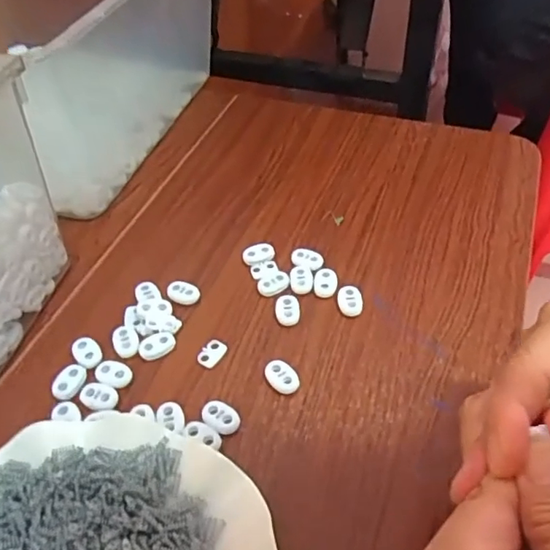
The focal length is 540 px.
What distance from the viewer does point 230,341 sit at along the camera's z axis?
339mm

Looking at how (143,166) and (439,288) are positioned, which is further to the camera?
(143,166)

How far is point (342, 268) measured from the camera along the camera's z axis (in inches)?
14.83

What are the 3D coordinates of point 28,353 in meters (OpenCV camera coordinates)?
(-0.156, 0.050, 0.340)

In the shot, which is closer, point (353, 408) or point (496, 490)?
point (496, 490)

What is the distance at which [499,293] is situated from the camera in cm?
35.3

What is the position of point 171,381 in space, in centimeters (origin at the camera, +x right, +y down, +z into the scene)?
(-6.2, 6.3, 32.2)

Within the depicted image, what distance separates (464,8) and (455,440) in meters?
0.667

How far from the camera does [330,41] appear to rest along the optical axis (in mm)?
1927

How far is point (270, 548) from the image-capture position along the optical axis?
0.238 m

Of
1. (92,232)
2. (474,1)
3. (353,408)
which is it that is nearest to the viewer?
(353,408)

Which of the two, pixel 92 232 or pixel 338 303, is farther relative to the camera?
pixel 92 232

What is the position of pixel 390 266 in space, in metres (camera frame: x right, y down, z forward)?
(0.081, -0.006, 0.376)

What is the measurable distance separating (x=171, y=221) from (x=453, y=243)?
0.212m

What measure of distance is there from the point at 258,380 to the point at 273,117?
28.3cm

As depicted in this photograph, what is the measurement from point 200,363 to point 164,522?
0.326 ft

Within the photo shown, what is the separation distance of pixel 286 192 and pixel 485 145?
17.6cm

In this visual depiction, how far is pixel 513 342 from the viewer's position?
323 millimetres

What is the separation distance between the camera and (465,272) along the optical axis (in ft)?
1.211

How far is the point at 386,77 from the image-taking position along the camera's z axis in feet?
2.006

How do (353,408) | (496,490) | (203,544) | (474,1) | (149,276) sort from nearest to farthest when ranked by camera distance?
1. (496,490)
2. (203,544)
3. (353,408)
4. (149,276)
5. (474,1)

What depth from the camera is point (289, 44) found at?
201.0cm

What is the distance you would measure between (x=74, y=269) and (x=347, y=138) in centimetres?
25.5
